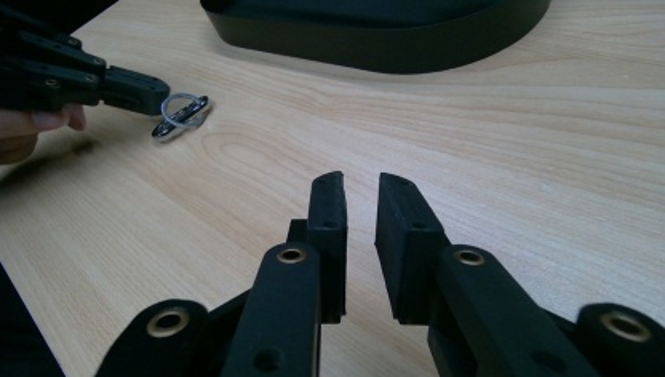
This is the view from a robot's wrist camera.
depth of the clasp at (178, 120)
(a) 24 centimeters (b) 67 centimeters (c) 14 centimeters (d) 40 centimeters
a
the surface at (526, 254) or the surface at (103, 329) nearer to camera
(a) the surface at (526, 254) (b) the surface at (103, 329)
a
What distance separates the surface at (154, 339) from the camera?
(a) 3 centimeters (b) 5 centimeters
b
